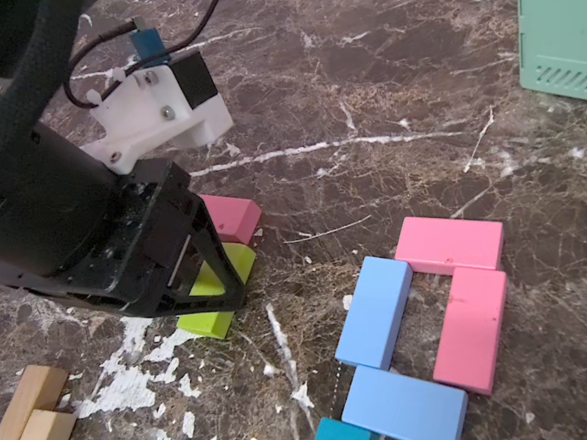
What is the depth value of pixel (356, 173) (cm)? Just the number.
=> 30.6
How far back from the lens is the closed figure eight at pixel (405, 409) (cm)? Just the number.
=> 19.2
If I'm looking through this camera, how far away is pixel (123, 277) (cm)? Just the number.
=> 20.4
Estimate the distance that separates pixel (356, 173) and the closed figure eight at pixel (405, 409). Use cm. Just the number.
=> 16.6
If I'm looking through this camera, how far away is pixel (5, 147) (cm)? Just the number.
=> 17.3
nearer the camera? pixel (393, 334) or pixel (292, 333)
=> pixel (393, 334)
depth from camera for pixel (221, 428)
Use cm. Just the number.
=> 25.7
